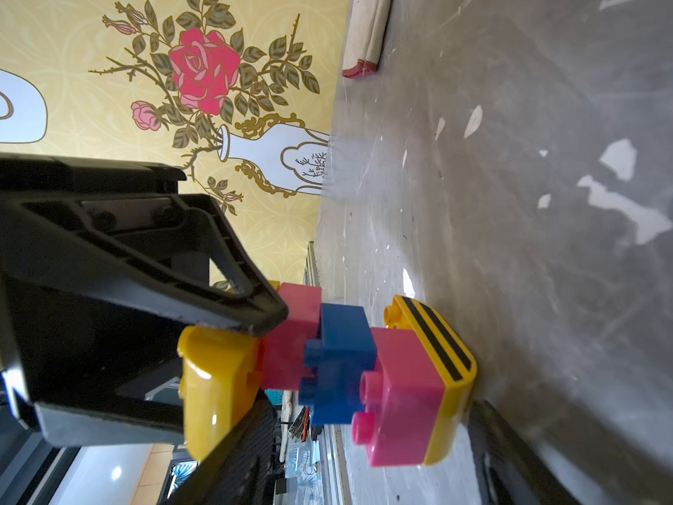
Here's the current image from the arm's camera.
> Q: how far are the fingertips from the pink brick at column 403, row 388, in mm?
24 mm
